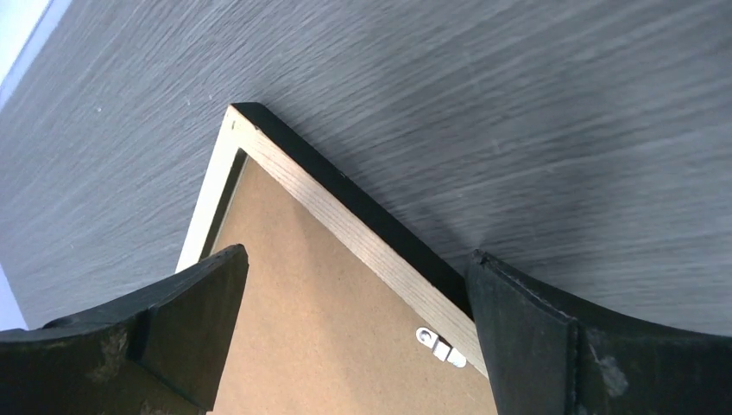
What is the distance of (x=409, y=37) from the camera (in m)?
0.145

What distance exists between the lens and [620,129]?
0.383 feet

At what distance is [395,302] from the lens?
0.564 ft

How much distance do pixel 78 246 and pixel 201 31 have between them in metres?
0.283

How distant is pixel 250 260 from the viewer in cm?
22.0

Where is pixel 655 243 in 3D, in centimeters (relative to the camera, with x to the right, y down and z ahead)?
(9.5, 1.0, 11.9)

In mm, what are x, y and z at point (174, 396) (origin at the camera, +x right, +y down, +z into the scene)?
(-47, 46, 93)

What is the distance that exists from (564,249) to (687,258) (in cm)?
3.4

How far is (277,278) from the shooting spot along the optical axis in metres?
0.211

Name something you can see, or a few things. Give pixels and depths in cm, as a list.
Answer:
- panel [320, 338]: 20.3 cm
- clip [440, 347]: 16.0 cm

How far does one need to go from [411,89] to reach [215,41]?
0.119 metres

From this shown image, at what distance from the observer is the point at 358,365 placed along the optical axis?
0.633 feet

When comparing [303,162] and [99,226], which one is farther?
[99,226]

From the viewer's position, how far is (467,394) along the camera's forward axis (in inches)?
6.42

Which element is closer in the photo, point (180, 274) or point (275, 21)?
point (180, 274)

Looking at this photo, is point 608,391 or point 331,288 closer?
point 608,391

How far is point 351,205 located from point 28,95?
367mm

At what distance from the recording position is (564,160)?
0.127 metres
